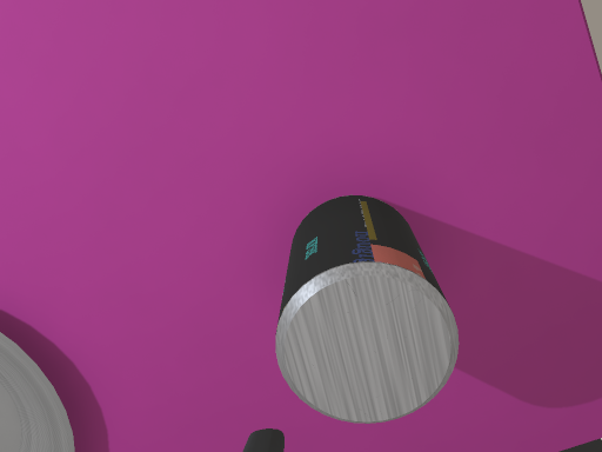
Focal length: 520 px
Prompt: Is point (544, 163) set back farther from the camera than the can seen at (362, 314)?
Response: Yep

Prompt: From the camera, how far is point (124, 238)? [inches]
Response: 12.5

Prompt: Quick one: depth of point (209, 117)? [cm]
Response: 29.2

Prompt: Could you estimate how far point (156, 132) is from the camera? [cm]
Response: 29.6

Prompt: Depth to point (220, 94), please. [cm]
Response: 28.8

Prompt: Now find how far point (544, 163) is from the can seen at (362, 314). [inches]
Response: 6.2

